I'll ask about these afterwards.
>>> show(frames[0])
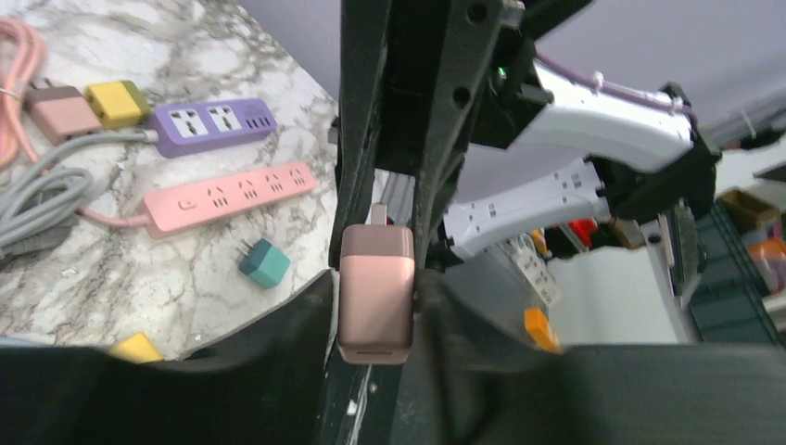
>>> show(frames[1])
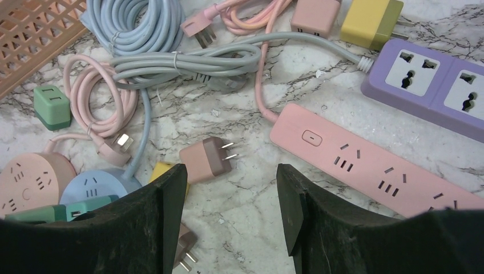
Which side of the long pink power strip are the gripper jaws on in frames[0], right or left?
right
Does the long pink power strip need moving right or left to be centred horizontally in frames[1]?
left
